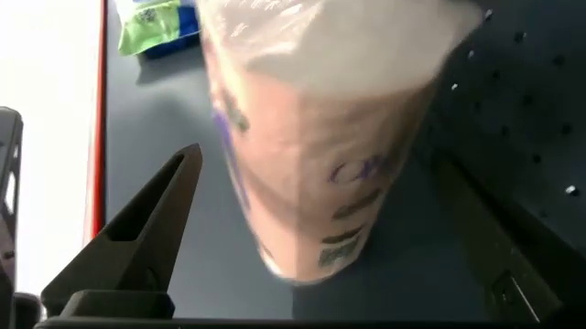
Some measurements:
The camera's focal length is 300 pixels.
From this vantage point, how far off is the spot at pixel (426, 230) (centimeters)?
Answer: 23.7 cm
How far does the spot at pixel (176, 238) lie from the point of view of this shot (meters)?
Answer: 0.100 m
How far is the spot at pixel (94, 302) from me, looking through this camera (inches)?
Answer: 2.4 in
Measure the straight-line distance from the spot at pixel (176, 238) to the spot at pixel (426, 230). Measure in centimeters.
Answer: 20.0 cm
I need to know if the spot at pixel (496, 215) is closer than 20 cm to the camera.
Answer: Yes
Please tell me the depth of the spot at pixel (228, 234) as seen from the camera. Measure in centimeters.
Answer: 24.8 cm
